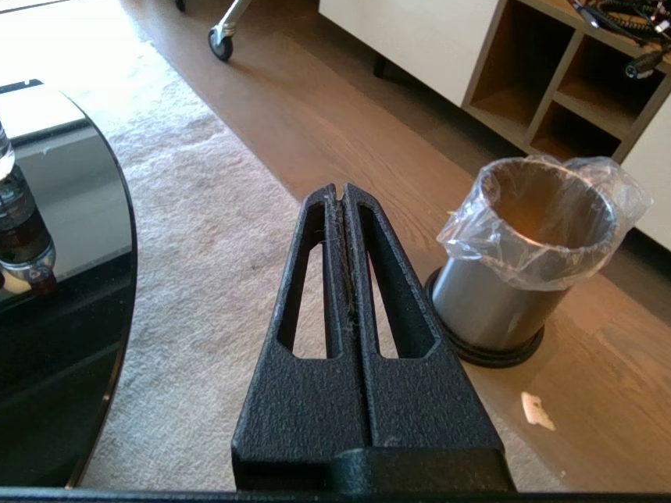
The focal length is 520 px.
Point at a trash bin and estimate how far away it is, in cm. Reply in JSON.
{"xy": [547, 215], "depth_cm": 83.8}
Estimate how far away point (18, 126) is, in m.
0.557
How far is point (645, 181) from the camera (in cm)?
94.4
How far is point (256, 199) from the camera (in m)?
1.142
